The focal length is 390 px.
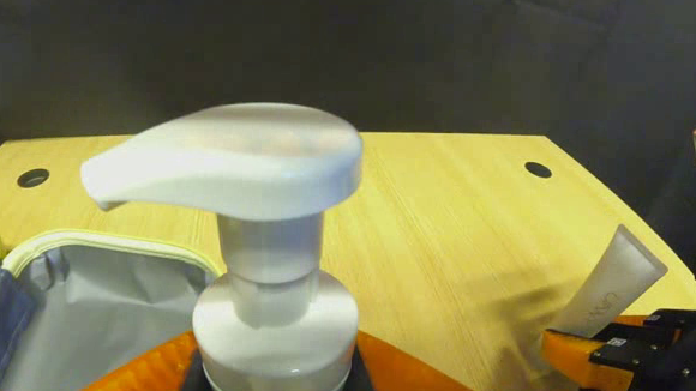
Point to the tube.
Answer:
(611, 287)

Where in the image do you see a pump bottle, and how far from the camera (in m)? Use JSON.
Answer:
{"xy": [264, 300], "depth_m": 0.094}

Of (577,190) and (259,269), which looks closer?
(259,269)

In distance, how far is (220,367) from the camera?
98 mm

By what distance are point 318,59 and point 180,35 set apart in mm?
197

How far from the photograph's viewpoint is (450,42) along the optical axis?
1.746 feet

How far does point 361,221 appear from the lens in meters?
0.46

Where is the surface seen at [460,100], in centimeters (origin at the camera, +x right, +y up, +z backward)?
(19.8, 18.1, -62.3)

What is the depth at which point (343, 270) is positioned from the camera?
15.30 inches

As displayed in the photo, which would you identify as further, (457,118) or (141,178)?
(457,118)

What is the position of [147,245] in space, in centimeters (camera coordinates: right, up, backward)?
(-17.1, -5.1, -29.5)

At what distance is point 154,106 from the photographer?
49.8 cm

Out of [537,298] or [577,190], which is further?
[577,190]

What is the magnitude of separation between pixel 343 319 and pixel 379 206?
0.38 metres

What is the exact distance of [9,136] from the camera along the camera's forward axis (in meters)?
0.45

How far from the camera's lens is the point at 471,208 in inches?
20.17

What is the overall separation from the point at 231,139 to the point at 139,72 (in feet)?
1.65

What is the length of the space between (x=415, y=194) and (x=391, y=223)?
0.257ft

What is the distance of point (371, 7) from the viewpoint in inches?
18.22
